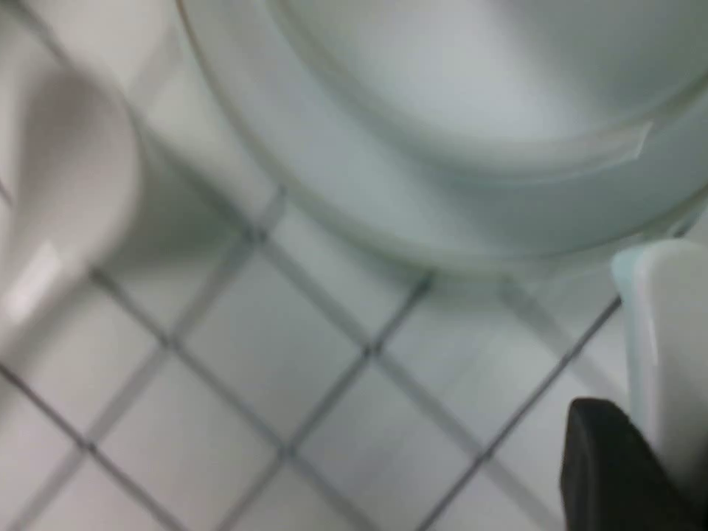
> Give me the depth of the point at <2, 215>. Give it in millimeters.
The point at <2, 215> sits about 196mm away.
> What distance separates the point at <288, 218> from the camera (millimeters)?
195mm.
> How far is the point at <349, 317> from me, looking through this camera (millimeters)?
Roughly 198mm from the viewpoint.
> Camera distance of the point at <246, 213> (millimeters)?
195mm or so.
> Guess how far the point at <251, 122> is from the lens. Give it in millimeters.
Approximately 174mm.
